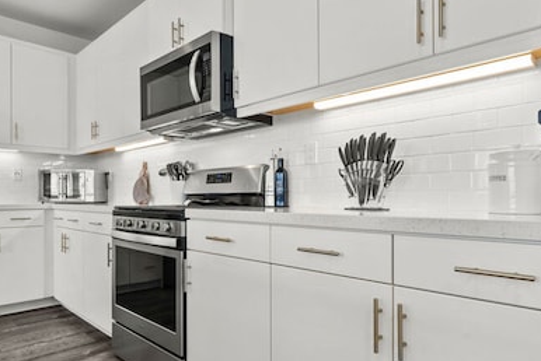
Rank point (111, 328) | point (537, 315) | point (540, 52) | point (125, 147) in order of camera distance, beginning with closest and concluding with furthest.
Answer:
1. point (537, 315)
2. point (540, 52)
3. point (111, 328)
4. point (125, 147)

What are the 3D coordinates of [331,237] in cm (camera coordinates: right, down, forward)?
(20, 19, 136)

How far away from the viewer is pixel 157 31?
255 centimetres

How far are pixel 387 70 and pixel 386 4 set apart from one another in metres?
0.23

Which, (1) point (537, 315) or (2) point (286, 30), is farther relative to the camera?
(2) point (286, 30)

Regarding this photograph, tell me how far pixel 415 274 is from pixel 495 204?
47cm

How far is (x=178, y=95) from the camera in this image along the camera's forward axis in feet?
7.61

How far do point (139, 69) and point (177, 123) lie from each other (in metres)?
0.80

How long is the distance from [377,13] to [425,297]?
3.34ft

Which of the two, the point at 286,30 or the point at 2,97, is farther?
the point at 2,97

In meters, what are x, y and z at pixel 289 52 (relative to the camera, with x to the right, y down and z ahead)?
(0.08, -0.57, 1.83)

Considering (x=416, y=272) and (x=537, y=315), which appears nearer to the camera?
(x=537, y=315)

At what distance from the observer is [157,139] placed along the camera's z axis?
2999 millimetres

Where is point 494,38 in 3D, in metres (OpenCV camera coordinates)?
(0.66, -0.42, 1.28)

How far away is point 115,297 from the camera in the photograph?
242cm

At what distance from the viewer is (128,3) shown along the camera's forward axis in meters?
3.62

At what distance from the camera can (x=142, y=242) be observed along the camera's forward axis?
7.11ft

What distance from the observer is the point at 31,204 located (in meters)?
3.41

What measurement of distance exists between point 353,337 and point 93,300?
218 cm

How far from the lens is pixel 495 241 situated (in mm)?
1033

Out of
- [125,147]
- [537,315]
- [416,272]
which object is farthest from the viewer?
[125,147]

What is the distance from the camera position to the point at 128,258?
231cm

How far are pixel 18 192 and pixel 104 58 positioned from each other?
165 centimetres
